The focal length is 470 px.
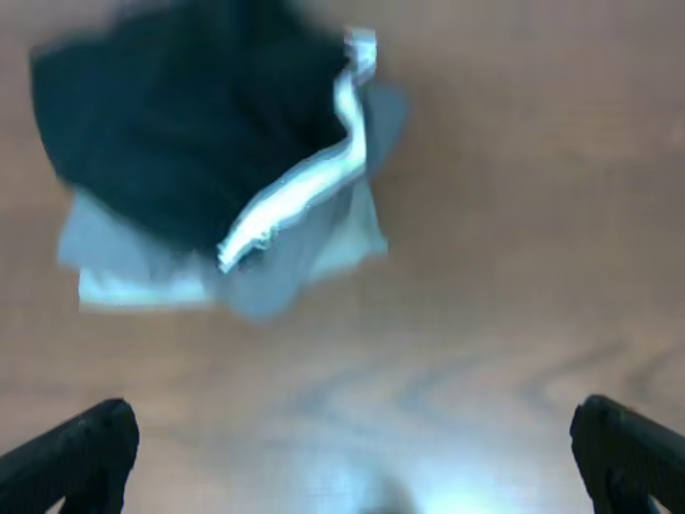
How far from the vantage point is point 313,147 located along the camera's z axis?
338 millimetres

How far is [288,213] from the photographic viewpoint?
36.5 centimetres

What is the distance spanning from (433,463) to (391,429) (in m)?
0.05

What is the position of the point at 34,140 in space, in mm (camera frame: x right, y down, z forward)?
(-338, -128, 515)

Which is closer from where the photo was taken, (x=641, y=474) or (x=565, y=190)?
(x=641, y=474)

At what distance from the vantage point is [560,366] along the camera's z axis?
0.42 metres

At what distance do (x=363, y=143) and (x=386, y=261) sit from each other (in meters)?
0.13

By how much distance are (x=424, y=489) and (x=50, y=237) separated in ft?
1.47

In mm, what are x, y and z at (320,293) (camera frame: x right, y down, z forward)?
(-21, 35, 452)

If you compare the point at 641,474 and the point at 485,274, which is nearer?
the point at 641,474

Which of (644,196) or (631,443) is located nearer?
(631,443)

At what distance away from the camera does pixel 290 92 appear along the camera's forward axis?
12.51 inches

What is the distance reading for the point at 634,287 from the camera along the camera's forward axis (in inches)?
16.69

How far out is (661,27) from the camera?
468 millimetres

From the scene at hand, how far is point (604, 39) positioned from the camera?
0.47m

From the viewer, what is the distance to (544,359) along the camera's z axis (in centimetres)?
42.1

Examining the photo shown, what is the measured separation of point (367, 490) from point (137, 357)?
0.831ft
